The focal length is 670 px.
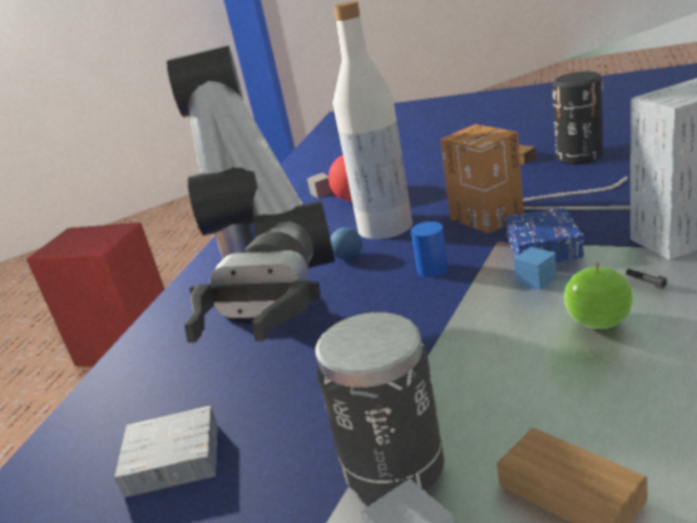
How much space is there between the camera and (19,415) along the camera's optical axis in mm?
2152

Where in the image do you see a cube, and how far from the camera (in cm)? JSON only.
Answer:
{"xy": [535, 267], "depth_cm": 72.8}

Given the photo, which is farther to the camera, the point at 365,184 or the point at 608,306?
the point at 365,184

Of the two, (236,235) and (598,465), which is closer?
(598,465)

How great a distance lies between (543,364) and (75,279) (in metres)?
1.859

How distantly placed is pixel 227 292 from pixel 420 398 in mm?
206

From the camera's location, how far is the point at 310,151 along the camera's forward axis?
1.349 m

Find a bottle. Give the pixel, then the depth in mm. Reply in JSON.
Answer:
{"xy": [369, 134], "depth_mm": 862}

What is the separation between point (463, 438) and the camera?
559 millimetres

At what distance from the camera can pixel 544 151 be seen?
1.102m

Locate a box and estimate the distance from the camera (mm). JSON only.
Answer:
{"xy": [483, 176], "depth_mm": 847}

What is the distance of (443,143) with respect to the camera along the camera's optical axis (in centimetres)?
88.8

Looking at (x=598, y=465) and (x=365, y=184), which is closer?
(x=598, y=465)

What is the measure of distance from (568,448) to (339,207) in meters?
0.627

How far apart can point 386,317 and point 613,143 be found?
0.717m

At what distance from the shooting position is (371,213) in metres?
0.915

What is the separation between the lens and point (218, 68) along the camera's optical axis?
78.0 cm

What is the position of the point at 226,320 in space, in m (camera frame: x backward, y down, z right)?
(-0.808, 0.071, -0.148)

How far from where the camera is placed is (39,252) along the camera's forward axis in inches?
86.06

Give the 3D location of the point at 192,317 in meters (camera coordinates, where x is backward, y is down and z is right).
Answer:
(-0.528, 0.045, -0.124)
